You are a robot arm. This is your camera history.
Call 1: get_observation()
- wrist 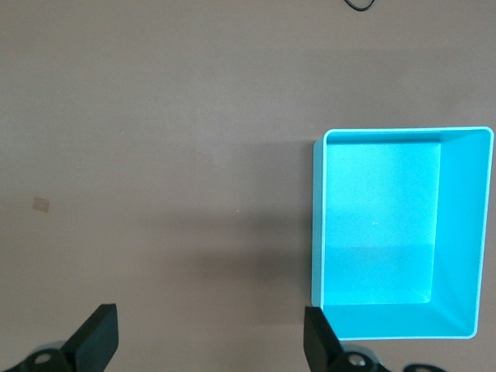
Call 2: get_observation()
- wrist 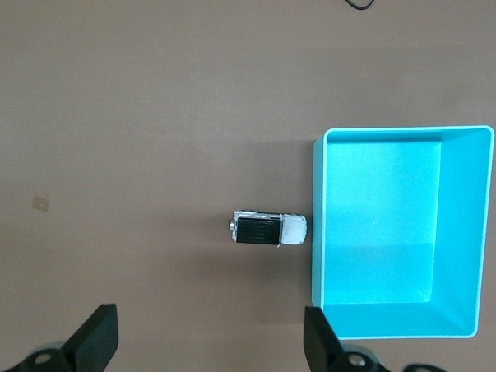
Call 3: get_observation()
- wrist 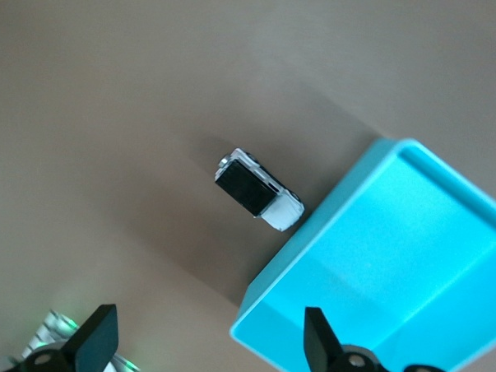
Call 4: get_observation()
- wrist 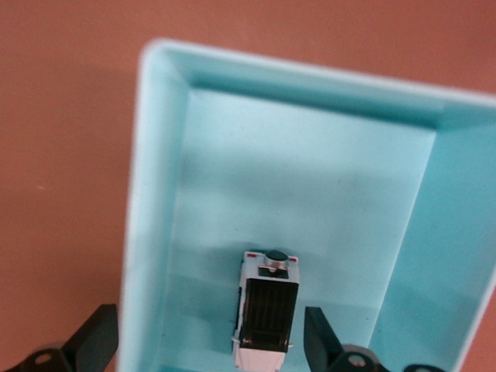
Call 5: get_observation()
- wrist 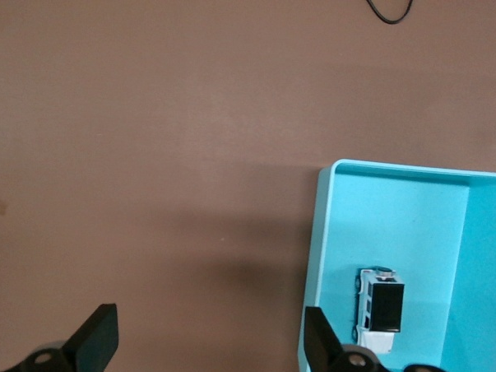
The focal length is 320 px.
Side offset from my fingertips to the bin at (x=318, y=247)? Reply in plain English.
Roughly 12.3 centimetres to the right for the bin at (x=318, y=247).
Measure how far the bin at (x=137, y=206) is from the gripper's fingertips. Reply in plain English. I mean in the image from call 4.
approx 8.4 centimetres
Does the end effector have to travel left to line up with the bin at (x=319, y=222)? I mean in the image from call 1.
no
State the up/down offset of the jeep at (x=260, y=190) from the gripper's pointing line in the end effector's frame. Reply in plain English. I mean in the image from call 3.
Roughly 4.2 centimetres up.
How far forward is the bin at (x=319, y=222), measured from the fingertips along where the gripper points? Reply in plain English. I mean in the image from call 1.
33.8 centimetres.
